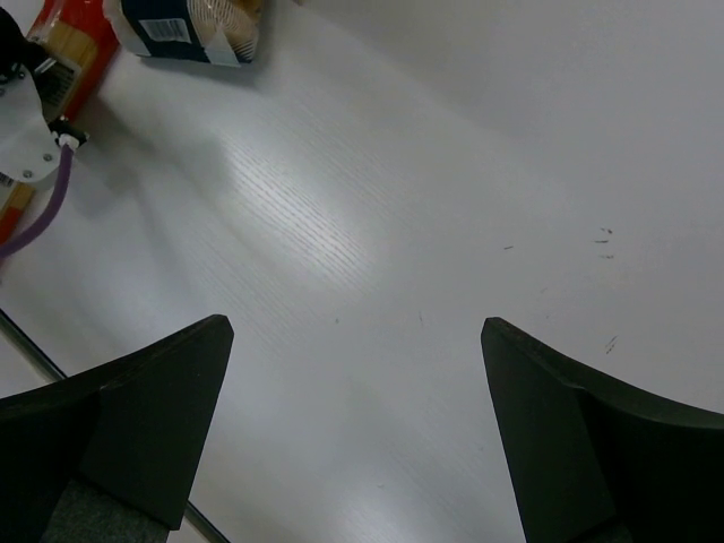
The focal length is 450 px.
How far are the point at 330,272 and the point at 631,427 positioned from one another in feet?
1.10

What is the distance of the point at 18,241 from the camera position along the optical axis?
0.40m

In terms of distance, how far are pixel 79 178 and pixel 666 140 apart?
0.54 m

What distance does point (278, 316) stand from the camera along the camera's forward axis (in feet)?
1.27

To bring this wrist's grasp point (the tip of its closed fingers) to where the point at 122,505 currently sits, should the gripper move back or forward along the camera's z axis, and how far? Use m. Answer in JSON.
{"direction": "back", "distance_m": 0.062}

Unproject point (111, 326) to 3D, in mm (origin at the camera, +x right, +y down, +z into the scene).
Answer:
(-232, 52, 391)

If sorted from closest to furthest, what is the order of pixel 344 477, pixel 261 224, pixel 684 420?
pixel 684 420 < pixel 344 477 < pixel 261 224

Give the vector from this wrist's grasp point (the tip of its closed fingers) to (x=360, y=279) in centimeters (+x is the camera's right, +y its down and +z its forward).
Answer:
(-0.4, -0.9, 24.0)

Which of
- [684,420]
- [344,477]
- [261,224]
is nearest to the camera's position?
[684,420]

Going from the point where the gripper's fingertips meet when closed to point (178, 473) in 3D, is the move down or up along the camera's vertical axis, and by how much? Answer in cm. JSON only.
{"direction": "down", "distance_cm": 3.3}

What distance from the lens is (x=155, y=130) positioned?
41.1cm

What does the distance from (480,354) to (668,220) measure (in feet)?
0.67

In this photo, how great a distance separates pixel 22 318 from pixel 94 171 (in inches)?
5.82

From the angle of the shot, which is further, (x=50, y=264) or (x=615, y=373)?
(x=50, y=264)

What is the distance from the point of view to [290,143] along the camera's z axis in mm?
406

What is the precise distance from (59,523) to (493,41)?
454mm

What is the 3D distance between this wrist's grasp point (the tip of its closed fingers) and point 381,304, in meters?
0.24

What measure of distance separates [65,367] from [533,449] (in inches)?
16.71

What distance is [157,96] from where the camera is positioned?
0.41 meters

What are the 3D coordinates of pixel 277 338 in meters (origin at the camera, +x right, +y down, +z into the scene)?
(-0.082, 0.061, 0.385)

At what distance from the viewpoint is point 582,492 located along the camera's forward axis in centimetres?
7.8

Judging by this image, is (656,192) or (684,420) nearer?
(684,420)

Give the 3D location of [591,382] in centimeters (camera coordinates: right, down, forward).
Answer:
(4.4, 2.3, 8.9)

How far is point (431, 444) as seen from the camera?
0.37 m

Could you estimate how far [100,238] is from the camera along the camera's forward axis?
40.1 cm

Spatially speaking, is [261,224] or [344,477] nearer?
[344,477]

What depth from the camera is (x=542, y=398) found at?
0.10 m
